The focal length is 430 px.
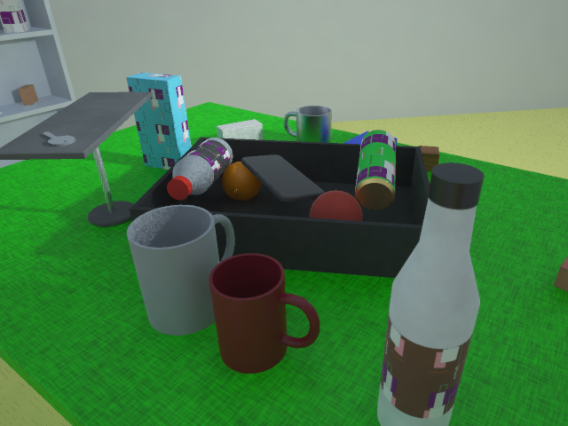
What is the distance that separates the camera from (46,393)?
0.414 metres

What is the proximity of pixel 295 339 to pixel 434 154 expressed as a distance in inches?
19.83

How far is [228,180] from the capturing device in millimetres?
676

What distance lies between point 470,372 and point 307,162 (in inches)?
17.43

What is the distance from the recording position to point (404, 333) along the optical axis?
0.959 feet

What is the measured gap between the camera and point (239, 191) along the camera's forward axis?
0.677 metres

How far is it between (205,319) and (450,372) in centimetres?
26.0

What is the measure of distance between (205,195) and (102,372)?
0.360 metres

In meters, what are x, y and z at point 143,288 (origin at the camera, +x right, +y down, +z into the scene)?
(-0.143, 0.077, 0.446)

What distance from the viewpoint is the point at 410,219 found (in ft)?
2.104

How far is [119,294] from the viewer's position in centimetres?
52.2

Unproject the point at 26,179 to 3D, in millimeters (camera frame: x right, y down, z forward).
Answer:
(-472, -61, 813)

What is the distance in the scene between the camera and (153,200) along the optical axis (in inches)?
23.33

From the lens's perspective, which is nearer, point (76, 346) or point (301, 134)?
point (76, 346)

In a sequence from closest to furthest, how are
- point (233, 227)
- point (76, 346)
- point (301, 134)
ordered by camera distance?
point (76, 346) < point (233, 227) < point (301, 134)

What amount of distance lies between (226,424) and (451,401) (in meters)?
0.186

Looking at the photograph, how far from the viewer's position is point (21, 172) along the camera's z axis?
841mm

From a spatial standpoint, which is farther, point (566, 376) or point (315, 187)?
point (315, 187)

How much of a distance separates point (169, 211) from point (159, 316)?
11.2cm

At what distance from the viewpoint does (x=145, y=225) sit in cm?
46.6

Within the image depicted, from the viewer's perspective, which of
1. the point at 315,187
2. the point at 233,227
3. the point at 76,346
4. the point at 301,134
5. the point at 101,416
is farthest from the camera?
the point at 301,134

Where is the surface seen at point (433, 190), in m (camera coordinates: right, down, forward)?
(0.089, -0.014, 0.252)
